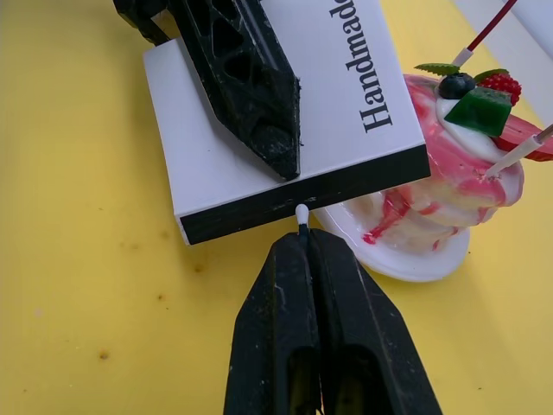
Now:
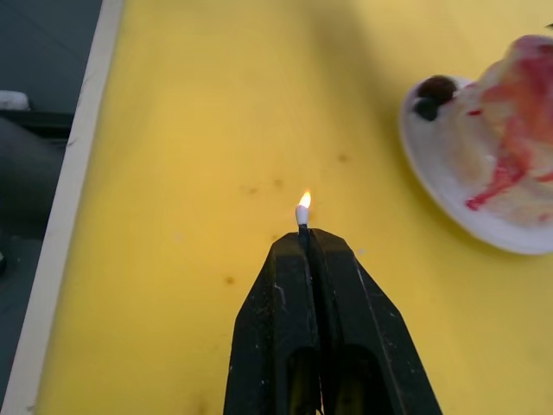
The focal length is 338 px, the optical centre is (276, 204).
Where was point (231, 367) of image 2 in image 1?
on the gripper
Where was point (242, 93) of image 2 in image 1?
[128, 141]
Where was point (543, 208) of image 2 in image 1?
[433, 237]
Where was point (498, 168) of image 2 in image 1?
[385, 203]
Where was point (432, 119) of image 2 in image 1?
hidden
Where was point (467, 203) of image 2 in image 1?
[365, 238]
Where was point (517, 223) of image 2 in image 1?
[413, 252]
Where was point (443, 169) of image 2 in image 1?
[340, 205]
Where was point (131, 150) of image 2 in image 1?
out of view
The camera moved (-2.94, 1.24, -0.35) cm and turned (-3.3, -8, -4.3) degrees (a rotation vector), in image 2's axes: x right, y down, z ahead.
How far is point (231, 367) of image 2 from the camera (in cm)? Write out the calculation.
Same point in image 1: it moves with the camera, so can't triangulate
Depth by eye ≈ 5.8 cm
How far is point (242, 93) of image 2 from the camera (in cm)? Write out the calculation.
Same point in image 1: (128, 141)
Lens distortion: small
Without the rotation = (128, 141) rotated by (3.3, 8, 4.3) degrees = (185, 115)
Disparity in x = 185 - 242 = -57 px
Pixels from centre = 185 - 276 = -91 px
Depth = (focal length * move right - pixels from centre * move ahead) / disparity = (338 * (-2.94) - (-91) * (-0.35)) / (-57) = (-993.72 - 31.85) / (-57) = -1025.57 / (-57) = 18.0 cm
